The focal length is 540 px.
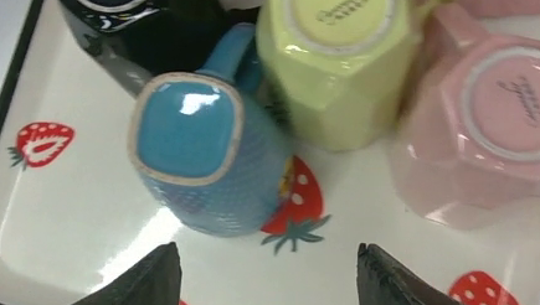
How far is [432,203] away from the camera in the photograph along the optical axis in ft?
0.904

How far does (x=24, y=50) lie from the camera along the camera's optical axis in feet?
1.169

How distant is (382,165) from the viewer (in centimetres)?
32.5

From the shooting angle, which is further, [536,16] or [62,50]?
[62,50]

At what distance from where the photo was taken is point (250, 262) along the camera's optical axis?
32.2 cm

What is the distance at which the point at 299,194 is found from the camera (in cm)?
32.8

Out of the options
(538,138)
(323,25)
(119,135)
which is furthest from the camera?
(119,135)

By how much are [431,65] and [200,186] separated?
12.4cm

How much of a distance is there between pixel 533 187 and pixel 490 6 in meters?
0.149

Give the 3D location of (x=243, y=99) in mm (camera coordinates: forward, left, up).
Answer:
(242, 12, 23)

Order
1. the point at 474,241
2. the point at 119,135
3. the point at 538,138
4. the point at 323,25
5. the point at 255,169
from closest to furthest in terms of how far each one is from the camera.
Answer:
the point at 538,138 → the point at 323,25 → the point at 255,169 → the point at 474,241 → the point at 119,135

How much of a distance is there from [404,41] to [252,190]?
9.7 centimetres

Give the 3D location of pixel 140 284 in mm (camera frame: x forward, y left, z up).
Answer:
(107, 26, -27)

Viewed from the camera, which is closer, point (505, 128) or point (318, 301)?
point (505, 128)

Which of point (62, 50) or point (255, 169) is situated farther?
point (62, 50)

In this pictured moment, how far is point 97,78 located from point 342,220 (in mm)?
184

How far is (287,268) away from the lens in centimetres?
31.8

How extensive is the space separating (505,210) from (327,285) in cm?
11.4

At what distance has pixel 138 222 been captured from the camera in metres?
0.335

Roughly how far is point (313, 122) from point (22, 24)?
0.743 feet

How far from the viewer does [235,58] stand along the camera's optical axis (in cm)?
26.8

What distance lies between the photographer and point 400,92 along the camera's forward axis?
0.266 meters

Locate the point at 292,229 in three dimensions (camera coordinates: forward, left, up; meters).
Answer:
(0.323, -0.014, -0.047)
